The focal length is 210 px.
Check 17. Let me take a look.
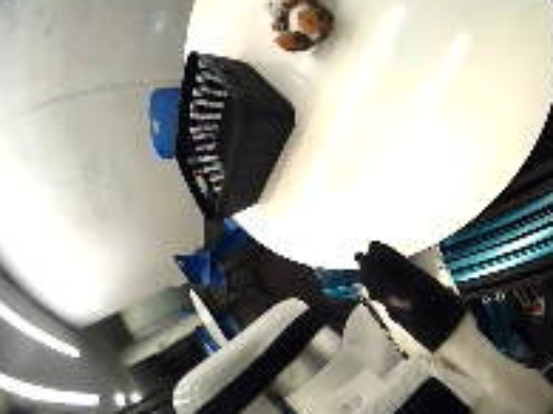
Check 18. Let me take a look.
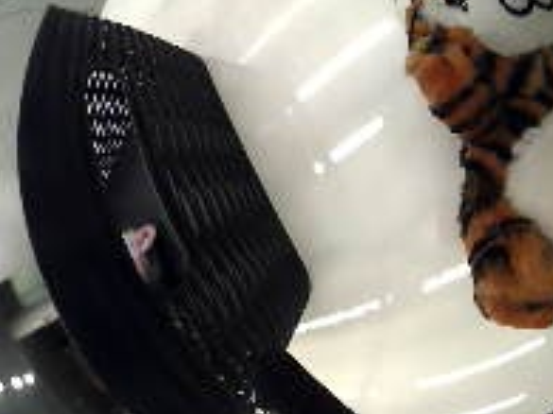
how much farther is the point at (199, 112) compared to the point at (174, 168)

roughly 3.2 cm

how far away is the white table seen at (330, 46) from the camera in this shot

roughly 10.9 cm

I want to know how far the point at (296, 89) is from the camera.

roughly 12.8 cm

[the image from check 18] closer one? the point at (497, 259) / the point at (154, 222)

the point at (497, 259)

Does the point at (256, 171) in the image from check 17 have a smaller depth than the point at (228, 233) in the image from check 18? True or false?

false

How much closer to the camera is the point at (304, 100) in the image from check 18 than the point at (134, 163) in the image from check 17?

205.5 cm

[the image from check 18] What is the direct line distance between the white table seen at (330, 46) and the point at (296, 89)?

roughly 3.5 cm

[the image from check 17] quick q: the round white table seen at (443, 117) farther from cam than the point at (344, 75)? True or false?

false

